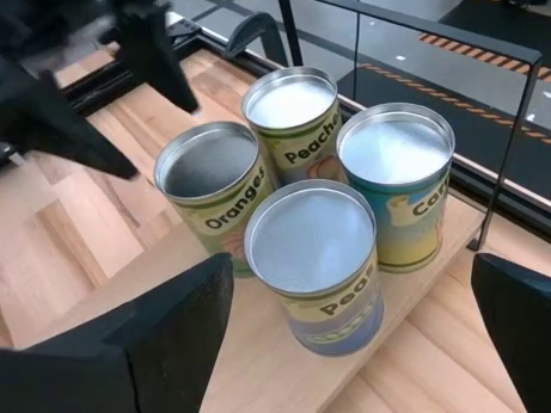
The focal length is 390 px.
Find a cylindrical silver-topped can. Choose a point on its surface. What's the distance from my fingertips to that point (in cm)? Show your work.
Where the fingertips would meet: pixel (358, 266), depth ≈ 10.9 cm
Cylindrical silver-topped can: pixel (214, 182), depth ≈ 23.3 cm
Ahead = object depth − fingertip depth = 23.3 − 10.9 = 12.4 cm
Right of the fingertips ≈ -7.4 cm
Down from the fingertips ≈ -3.0 cm
Total distance = √(ahead² + right² + down²) = √(12.4² + (-7.4)² + (-3.0)²) = 14.7 cm
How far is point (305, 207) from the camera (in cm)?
21.4
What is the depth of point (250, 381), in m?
0.25
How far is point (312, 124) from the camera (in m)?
0.26
